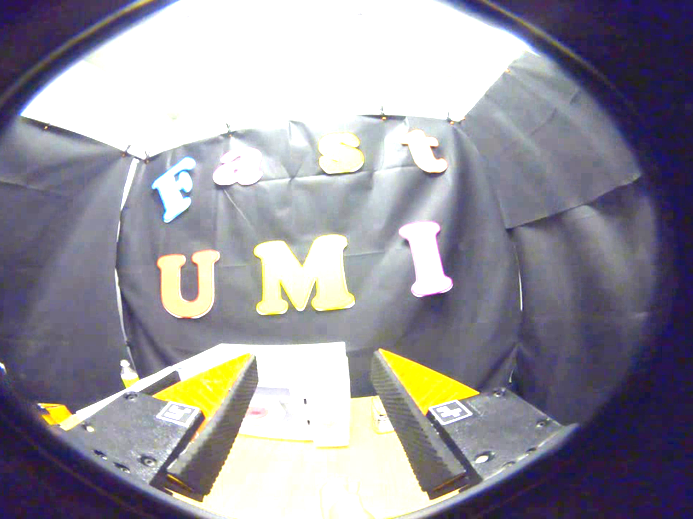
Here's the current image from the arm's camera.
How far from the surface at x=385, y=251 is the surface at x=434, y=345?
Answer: Between the surface at x=434, y=345 and the surface at x=385, y=251, the distance is 18.1 inches.
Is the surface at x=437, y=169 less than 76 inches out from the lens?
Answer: yes
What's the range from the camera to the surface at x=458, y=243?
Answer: In camera coordinates, the surface at x=458, y=243 has a depth of 34.8 inches.
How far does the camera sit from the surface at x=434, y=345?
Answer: The surface at x=434, y=345 sits 31.7 inches from the camera.
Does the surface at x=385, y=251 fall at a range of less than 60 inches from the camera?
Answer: yes
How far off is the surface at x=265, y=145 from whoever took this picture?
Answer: The surface at x=265, y=145 sits 36.9 inches from the camera.
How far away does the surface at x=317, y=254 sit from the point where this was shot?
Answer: The distance from the camera to the surface at x=317, y=254 is 34.2 inches.
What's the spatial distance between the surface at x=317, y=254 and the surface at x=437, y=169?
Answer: The distance from the surface at x=317, y=254 to the surface at x=437, y=169 is 27.2 inches.
